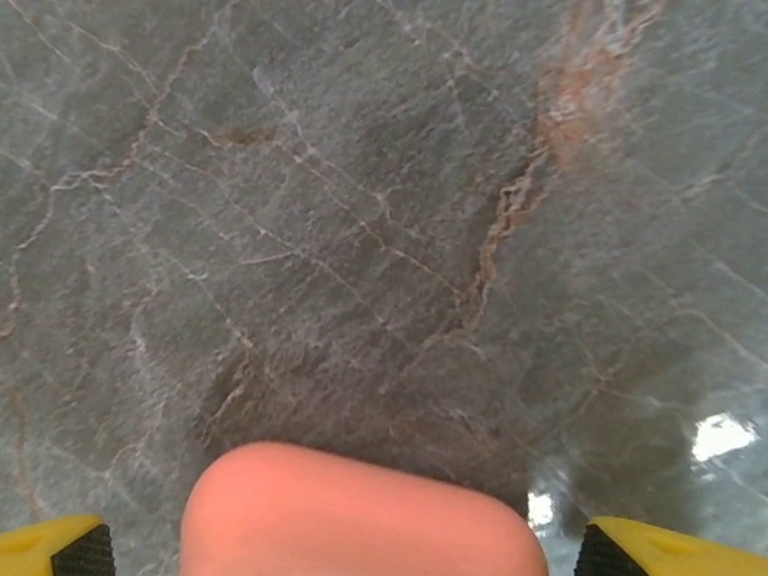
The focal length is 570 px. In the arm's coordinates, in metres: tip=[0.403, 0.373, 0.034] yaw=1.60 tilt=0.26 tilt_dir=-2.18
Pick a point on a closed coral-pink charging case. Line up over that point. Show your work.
Closed coral-pink charging case: at (359, 573)
Spot straight below the gripper: (345, 542)
Error right in the picture ≈ 0.004 m
Error up in the picture ≈ 0.003 m
Picture right, in the arm's axes = (cos(yaw), sin(yaw)) = (cos(1.60), sin(1.60)) = (-0.029, 1.000)
Picture up, in the arm's axes = (-sin(yaw), cos(yaw)) = (-1.000, -0.029)
Move = error right × picture right + error up × picture up = 0.004 × (-0.029, 1.000) + 0.003 × (-1.000, -0.029) = (-0.003, 0.004) m
Target = tip + move = (0.403, 0.373) + (-0.003, 0.004) = (0.400, 0.377) m
Length of the move = √((-0.003)² + 0.004²) = 0.005 m
Already lined up (within 0.02 m)? 0.005 < 0.02, so yes
